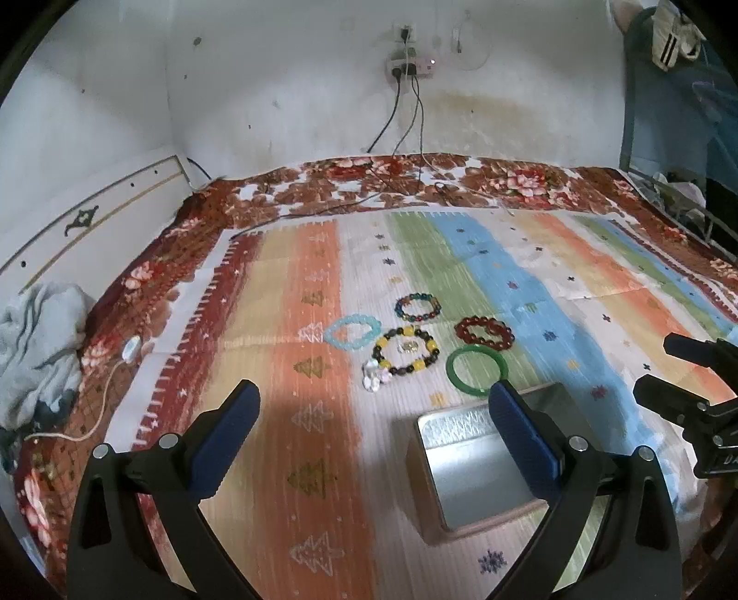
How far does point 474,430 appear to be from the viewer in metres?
0.227

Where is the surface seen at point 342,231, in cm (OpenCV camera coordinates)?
(-6.9, -16.7, 62.6)

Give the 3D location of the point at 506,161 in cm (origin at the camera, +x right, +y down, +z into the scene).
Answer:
(53.0, -57.1, 93.6)

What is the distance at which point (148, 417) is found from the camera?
0.242 meters

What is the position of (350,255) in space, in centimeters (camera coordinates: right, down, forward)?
(-4.5, -9.5, 53.7)

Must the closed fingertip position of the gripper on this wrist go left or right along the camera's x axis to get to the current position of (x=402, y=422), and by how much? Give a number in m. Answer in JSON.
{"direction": "right", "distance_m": 0.029}

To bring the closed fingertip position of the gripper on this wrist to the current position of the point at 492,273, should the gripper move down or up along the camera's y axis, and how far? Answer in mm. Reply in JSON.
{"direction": "up", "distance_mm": 92}

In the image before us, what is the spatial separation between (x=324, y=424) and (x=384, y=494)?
92mm

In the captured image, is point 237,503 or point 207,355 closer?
point 237,503

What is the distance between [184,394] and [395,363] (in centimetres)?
26.6

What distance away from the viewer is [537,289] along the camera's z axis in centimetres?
42.9

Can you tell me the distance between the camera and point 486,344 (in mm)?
337

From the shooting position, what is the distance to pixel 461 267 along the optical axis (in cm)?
48.8

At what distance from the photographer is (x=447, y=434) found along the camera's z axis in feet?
0.729

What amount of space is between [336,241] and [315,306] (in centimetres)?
21.6

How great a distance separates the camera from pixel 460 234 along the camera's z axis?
605 millimetres

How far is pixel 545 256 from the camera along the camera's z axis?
1.702 feet

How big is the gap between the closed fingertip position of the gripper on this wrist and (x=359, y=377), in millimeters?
184

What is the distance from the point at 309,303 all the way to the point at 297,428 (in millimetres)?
211

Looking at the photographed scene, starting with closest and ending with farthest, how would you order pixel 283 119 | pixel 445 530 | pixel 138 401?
pixel 445 530 → pixel 138 401 → pixel 283 119

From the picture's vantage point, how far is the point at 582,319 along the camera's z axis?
0.359 meters

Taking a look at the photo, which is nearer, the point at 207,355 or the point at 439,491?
the point at 439,491

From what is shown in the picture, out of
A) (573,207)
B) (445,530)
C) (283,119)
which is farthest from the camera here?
(283,119)

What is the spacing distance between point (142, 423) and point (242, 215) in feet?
2.176

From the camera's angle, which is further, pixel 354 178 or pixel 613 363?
pixel 354 178

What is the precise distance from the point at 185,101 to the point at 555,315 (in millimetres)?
1427

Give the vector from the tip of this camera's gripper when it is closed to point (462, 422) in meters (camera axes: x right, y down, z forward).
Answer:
(0.075, 0.063, 0.085)
